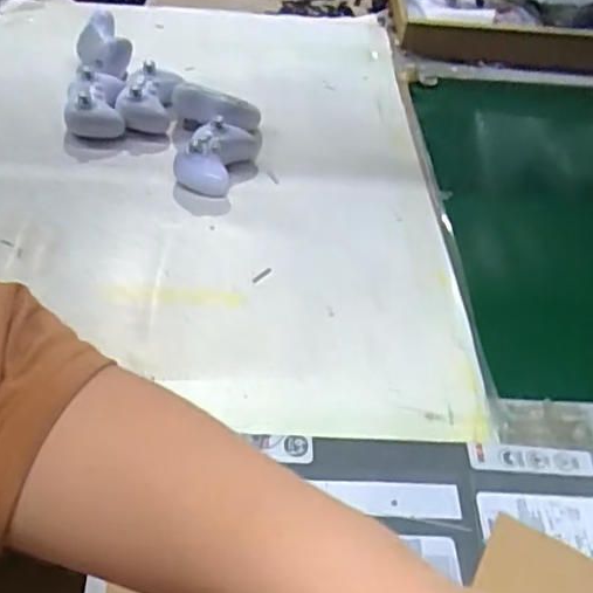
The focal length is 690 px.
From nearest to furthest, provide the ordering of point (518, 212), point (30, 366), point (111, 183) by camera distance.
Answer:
point (30, 366)
point (111, 183)
point (518, 212)

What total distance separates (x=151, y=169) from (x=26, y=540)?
0.652 meters

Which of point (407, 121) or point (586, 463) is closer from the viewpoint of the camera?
point (586, 463)

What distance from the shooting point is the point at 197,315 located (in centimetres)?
68.8

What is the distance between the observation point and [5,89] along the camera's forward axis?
0.932 m

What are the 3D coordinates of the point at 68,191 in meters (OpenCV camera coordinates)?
(-0.268, -0.123, 0.798)

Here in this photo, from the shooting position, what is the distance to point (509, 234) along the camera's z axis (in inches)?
60.19

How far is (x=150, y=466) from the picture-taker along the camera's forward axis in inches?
8.67

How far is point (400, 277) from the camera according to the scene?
28.08 inches

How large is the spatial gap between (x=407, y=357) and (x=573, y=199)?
2.959 ft

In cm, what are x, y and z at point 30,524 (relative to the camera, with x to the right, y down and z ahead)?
(-9.7, 8.3, 23.8)

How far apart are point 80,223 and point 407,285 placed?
0.360 m

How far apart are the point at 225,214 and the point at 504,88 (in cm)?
58.2

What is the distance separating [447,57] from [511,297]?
0.713 metres

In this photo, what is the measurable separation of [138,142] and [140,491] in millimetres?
725

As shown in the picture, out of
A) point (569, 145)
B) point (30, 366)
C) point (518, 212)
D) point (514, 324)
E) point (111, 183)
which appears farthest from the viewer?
point (514, 324)

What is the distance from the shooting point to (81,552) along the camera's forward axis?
23.5 centimetres

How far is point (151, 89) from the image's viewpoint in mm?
908

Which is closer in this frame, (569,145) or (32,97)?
(32,97)

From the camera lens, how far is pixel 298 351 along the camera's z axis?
2.160 ft

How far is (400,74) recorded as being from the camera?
3.498 ft

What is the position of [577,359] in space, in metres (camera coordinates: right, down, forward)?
(0.652, 0.151, 1.662)
